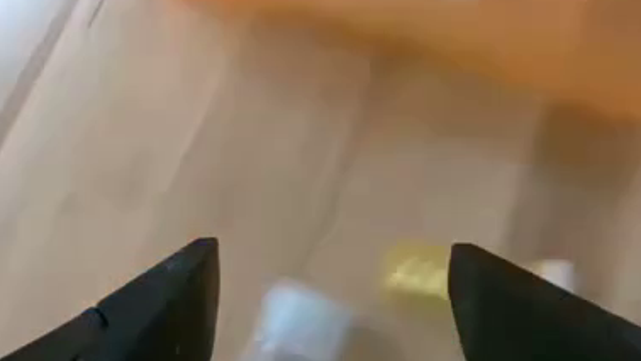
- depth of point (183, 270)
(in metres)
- 0.092m.
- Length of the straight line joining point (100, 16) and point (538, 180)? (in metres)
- 0.222m.
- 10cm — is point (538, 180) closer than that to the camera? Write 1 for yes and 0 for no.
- 0
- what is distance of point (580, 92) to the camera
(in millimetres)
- 237mm.
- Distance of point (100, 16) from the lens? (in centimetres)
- 27.3cm.
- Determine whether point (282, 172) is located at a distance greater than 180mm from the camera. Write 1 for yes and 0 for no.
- 1
